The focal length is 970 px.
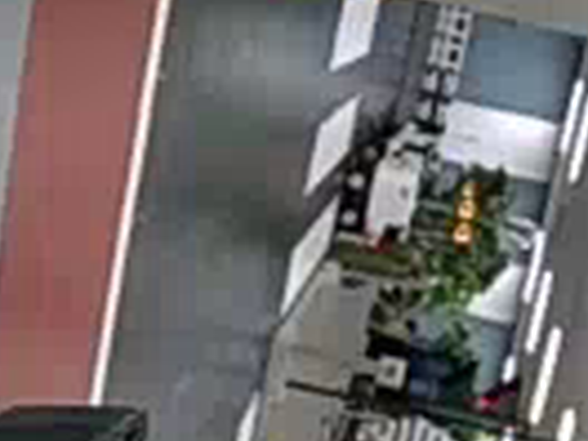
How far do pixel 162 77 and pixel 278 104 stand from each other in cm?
195.9

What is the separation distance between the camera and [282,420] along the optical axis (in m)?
8.06

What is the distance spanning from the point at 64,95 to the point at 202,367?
264.1cm

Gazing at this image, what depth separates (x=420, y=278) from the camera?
922.2 centimetres

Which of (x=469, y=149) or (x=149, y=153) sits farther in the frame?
(x=469, y=149)

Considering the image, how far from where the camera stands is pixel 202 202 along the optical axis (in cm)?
450.5

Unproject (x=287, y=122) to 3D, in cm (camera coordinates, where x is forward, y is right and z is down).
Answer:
(586.6, -2.0, -59.0)

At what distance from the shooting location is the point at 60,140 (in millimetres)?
2953

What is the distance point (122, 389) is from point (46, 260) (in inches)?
42.87

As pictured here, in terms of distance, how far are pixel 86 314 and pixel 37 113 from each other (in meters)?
0.93

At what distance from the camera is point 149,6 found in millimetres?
3295

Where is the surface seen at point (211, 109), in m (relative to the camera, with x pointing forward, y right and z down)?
(4.277, -0.334, -0.484)

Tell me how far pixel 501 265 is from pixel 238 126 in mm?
5793

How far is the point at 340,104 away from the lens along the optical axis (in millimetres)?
7824

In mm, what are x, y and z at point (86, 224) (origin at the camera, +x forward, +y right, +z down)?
(3312, -640, 6)

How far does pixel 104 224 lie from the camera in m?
3.45

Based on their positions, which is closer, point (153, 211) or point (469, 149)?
point (153, 211)

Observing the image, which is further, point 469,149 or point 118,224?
point 469,149

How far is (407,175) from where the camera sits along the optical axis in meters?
9.40

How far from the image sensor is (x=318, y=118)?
6.86 meters

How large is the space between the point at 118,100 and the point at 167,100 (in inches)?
16.13
